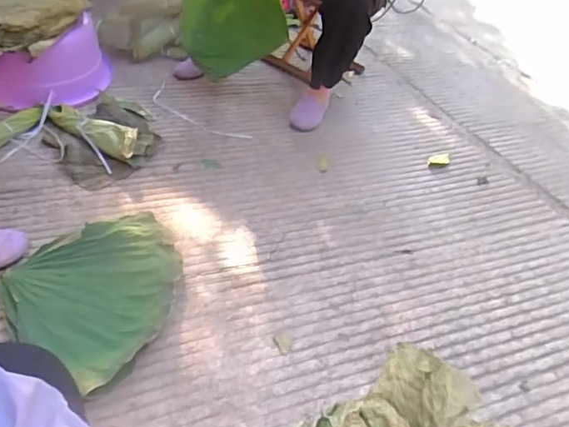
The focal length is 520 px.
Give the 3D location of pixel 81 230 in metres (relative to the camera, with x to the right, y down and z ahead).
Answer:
(-0.439, 0.037, 1.089)

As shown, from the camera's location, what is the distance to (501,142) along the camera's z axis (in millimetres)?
1754

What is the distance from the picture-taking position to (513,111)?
1921mm

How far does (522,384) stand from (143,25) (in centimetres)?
138.6

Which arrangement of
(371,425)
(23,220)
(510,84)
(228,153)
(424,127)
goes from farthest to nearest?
(510,84) → (424,127) → (228,153) → (23,220) → (371,425)

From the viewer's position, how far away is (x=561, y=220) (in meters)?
1.495

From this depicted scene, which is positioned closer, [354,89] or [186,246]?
[186,246]

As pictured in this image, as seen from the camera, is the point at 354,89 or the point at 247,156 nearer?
the point at 247,156

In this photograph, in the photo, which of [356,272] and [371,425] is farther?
[356,272]

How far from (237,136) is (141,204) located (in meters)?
0.391

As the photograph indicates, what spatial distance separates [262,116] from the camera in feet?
5.203

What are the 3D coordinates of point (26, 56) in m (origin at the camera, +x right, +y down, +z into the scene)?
(-0.646, -0.393, 1.204)

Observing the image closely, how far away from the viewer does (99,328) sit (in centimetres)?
95.8

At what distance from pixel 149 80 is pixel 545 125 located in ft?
4.349

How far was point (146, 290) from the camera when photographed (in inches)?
40.56

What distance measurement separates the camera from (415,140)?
1.654 meters

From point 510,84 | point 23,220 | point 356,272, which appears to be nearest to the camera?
point 23,220

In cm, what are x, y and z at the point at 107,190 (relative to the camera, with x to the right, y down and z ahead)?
(-42.7, -5.5, 122.0)

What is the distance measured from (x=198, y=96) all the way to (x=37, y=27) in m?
0.522

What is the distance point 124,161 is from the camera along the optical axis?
1.261 metres

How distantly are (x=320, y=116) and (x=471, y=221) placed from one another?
498 millimetres

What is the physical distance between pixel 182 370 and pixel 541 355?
0.712 metres

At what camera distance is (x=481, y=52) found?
221.9cm
